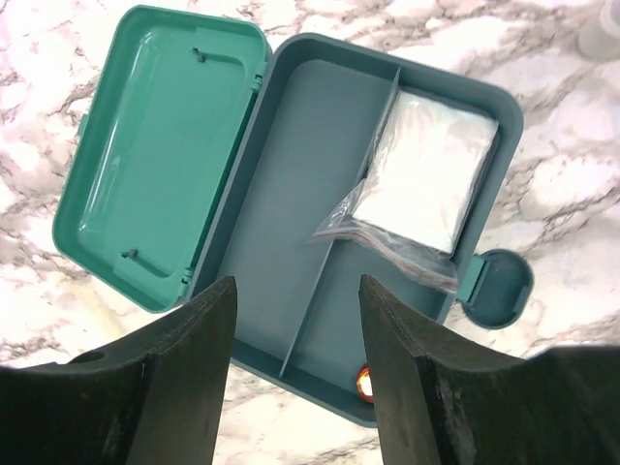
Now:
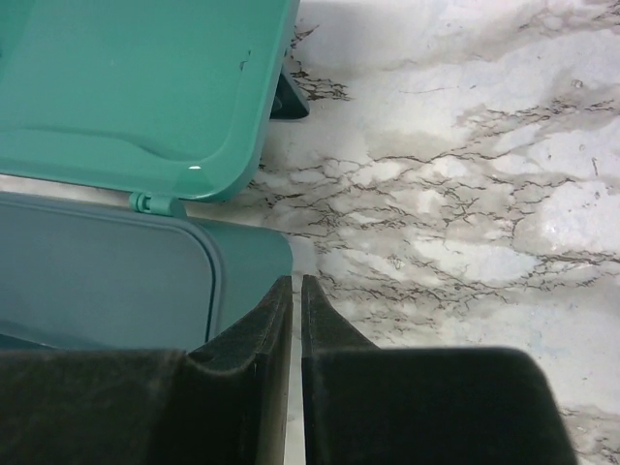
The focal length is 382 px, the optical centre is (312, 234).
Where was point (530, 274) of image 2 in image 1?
[543, 233]
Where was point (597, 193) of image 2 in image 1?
[563, 162]
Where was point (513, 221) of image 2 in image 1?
[516, 202]
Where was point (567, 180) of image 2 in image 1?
[540, 161]
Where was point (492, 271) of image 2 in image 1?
[517, 241]
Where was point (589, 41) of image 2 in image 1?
[514, 67]
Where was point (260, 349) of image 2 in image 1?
on the gripper
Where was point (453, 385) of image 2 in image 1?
on the gripper
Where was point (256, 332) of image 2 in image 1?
on the gripper
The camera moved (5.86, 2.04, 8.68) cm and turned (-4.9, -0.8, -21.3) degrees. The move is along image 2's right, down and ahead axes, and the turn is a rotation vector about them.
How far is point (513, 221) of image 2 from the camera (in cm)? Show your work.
Match in image 1: (516, 202)
Lens distortion: small
Corrected for the turn = (516, 202) rotated by (4.9, 0.8, 21.3) degrees = (527, 248)
Disparity in y = 248 − 221 = 27 px
Pixels from centre = 248 − 234 = 14 px
Depth = (focal length × move down − pixels from centre × move ahead) / disparity = (382 × 2.04 − 14 × 8.68) / 27 = (779.28 − 121.52) / 27 = 657.76 / 27 = 24.4 cm
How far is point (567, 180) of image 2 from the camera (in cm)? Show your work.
Match in image 1: (540, 161)
Lens distortion: small
Corrected for the turn = (540, 161) rotated by (4.9, 0.8, 21.3) degrees = (567, 218)
Disparity in y = 218 − 180 = 38 px
Pixels from centre = 218 − 234 = -16 px
Depth = (focal length × move down − pixels from centre × move ahead) / disparity = (382 × 2.04 − (-16) × 8.68) / 38 = (779.28 − (-138.88)) / 38 = 918.16 / 38 = 24.2 cm
